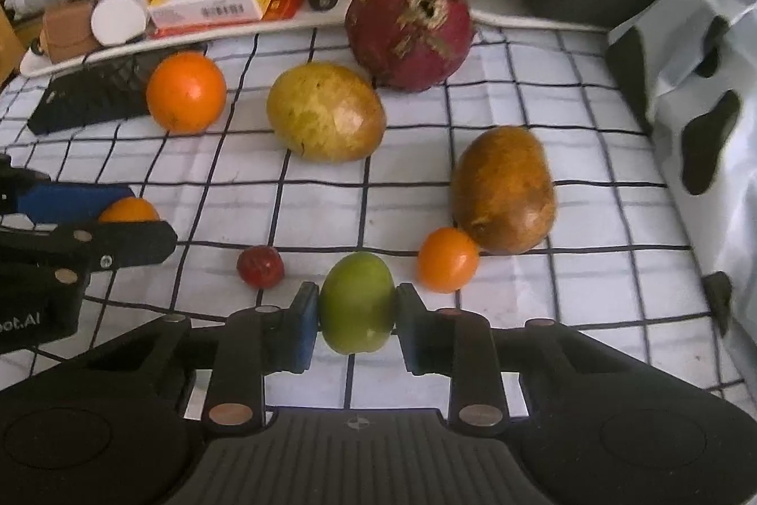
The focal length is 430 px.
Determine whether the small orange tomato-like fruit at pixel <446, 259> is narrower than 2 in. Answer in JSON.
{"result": true}
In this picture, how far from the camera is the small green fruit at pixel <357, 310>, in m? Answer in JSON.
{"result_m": 0.127}
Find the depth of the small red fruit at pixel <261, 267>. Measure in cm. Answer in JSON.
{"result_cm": 19.1}
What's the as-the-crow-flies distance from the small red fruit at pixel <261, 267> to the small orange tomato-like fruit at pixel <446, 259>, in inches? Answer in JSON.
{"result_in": 3.3}
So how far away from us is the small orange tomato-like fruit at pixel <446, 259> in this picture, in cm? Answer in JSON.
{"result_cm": 17.6}
